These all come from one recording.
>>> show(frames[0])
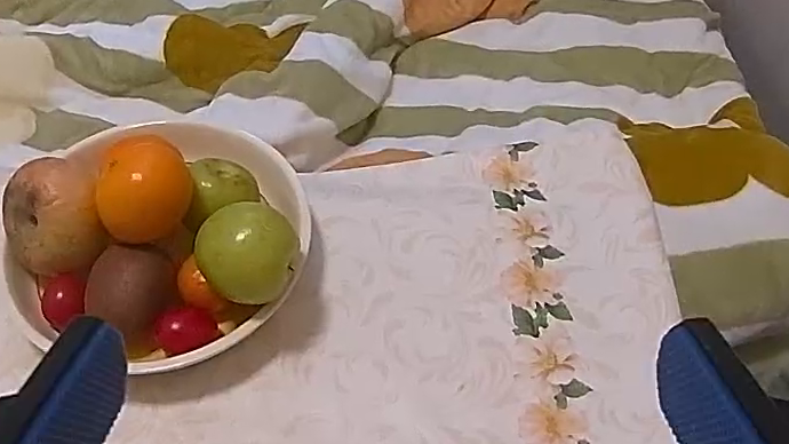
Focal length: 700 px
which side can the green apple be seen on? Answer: Left
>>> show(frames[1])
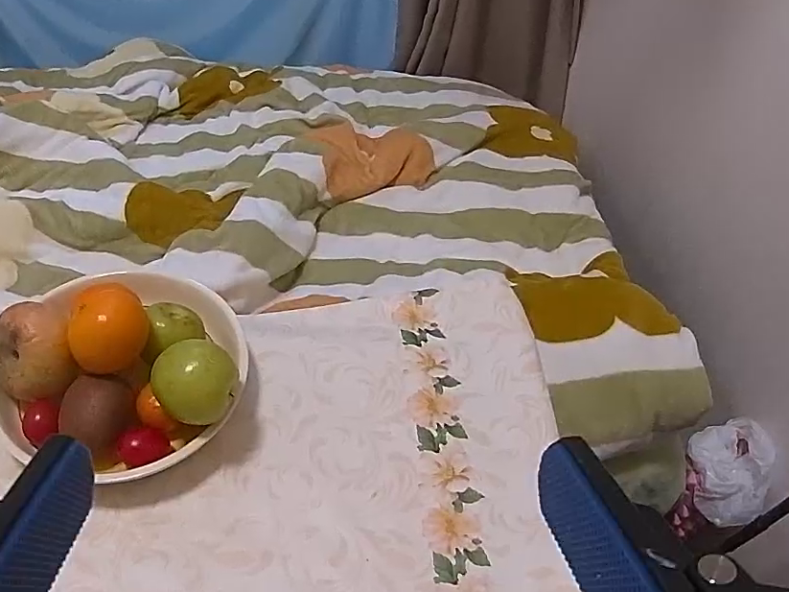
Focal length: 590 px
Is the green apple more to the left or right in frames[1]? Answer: Left
